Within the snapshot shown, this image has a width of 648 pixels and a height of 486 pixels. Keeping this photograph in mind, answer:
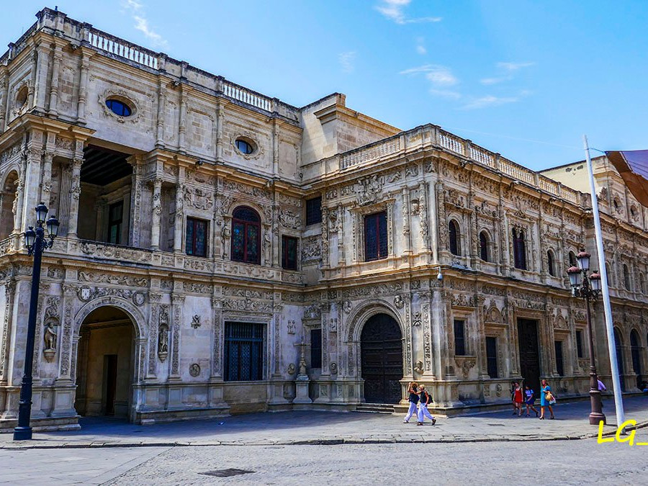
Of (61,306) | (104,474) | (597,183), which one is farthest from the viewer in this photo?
(597,183)

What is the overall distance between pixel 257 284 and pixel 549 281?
14134mm

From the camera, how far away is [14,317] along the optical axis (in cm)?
1999

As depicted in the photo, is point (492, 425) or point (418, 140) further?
point (418, 140)

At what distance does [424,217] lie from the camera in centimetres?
2432

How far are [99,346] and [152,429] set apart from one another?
8.54m

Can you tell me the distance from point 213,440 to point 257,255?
11.6m

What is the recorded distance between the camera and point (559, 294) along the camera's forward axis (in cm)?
2979

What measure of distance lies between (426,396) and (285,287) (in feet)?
29.5

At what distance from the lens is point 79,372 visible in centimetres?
2731

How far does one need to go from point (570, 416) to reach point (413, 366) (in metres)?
5.76

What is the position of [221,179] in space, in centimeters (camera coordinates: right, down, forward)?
(-431, -266, 2618)

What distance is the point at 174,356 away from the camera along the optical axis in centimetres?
2339

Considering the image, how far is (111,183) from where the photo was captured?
27.8 metres

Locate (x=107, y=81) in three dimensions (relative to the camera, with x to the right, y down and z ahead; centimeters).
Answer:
(-821, -615, 2368)

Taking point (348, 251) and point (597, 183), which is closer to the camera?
point (348, 251)

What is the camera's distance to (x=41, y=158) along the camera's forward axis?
69.7 ft

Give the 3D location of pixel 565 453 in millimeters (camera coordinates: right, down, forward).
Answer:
(5217, 4540, 13449)

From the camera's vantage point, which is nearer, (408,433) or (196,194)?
(408,433)

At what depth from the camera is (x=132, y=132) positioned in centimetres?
2416

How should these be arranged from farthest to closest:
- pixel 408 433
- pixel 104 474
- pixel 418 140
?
pixel 418 140
pixel 408 433
pixel 104 474

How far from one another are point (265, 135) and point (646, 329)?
25.7 metres

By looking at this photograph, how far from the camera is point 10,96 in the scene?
23809mm
